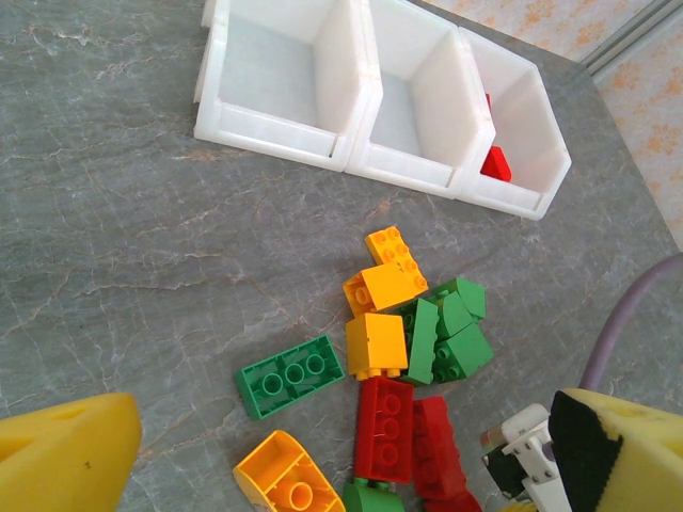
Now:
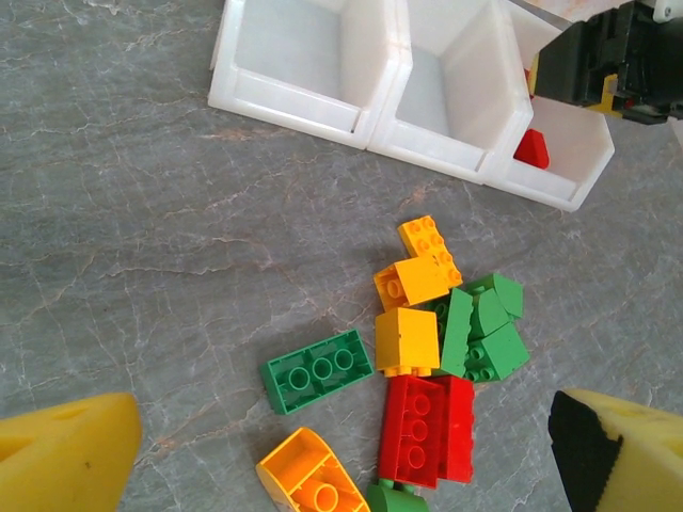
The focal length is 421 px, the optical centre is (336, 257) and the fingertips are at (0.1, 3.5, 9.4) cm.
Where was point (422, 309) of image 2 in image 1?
[389, 314]
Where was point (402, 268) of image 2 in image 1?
[369, 275]
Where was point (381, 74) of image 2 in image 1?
[354, 103]
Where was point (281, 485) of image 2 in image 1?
[257, 486]
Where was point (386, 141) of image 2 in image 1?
[363, 163]
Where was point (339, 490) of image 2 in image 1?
[314, 488]
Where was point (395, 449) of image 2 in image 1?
[368, 448]
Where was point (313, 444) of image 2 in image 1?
[288, 446]
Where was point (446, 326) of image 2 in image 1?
[414, 331]
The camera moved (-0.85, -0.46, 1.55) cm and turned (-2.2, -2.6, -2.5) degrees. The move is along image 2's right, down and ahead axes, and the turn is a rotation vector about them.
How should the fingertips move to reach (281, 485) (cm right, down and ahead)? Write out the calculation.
Same point in image 1: (257, 486)
Lens distortion: small
Without the rotation = (257, 486) rotated by (2.2, 2.6, 2.5) degrees = (269, 461)
Parallax in y = 461 − 485 = -24 px
Pixels from centre = 461 − 257 = 204 px
Depth = (focal length × move down − pixels from centre × move ahead) ÷ parallax = (421 × (-0.46) − 204 × 1.55) ÷ (-24) = (-193.66 − 316.2) ÷ (-24) = -509.86 ÷ (-24) = 21.2 cm
Right of the camera = (x − centre x) × depth ÷ focal length = (281 − 336) × 21.2 ÷ 421 = -2.8 cm
Down from the camera = (y − centre y) × depth ÷ focal length = (485 − 257) × 21.2 ÷ 421 = 11.5 cm
Offset = (right, down, depth) − fingertips = (-2.8, 11.5, 21.2) − (0.1, 3.5, 9.4) = (-2.9, 8.0, 11.8) cm
Between the fingers? no
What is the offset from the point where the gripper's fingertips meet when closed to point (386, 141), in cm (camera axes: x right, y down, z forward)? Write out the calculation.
Same point in image 1: (363, 163)
Lens distortion: small
Without the rotation = (363, 163) rotated by (2.2, 2.6, 2.5) degrees = (387, 147)
Parallax in y = 147 − 141 = 6 px, too small to triangulate
Estimated depth ≈ 32.6 cm
Right of the camera = (x − centre x) × depth ÷ focal length = (386 − 336) × 32.6 ÷ 421 = 3.9 cm
Down from the camera = (y − centre y) × depth ÷ focal length = (141 − 257) × 32.6 ÷ 421 = -9.0 cm
Offset = (right, down, depth) − fingertips = (3.9, -9.0, 32.6) − (0.1, 3.5, 9.4) = (3.8, -12.5, 23.2) cm
Between the fingers? no
